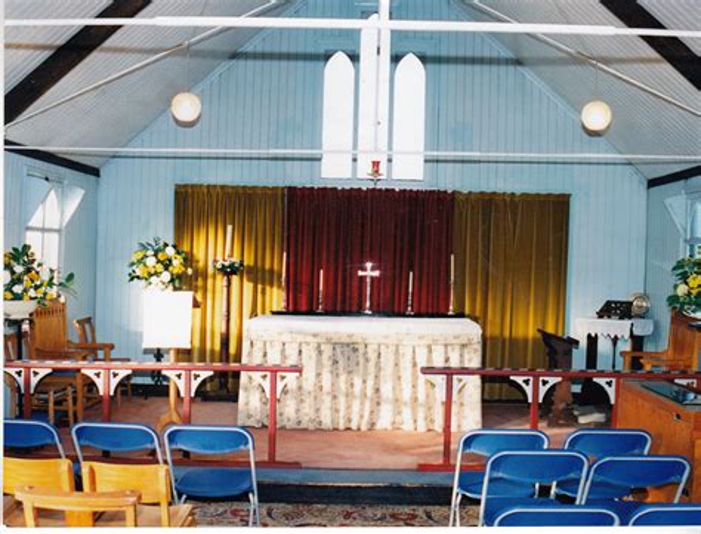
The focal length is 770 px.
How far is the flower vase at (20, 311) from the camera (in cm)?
690.2
